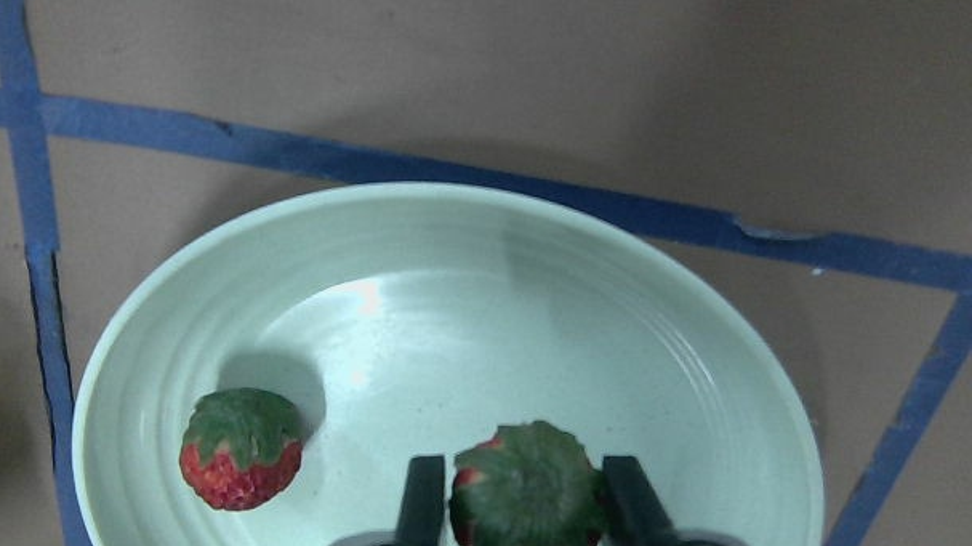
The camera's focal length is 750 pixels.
- Should the end effector go left or right so it's aligned with the plate at (425,316)?
- left
- How far in front of the tool tip does the strawberry at (240,455) sit along the tool axis, ignoring sideways offset?
- 2.6 centimetres
- By how much should the gripper move forward to bring its tips level with the plate at (425,316)?
- 3.8 centimetres
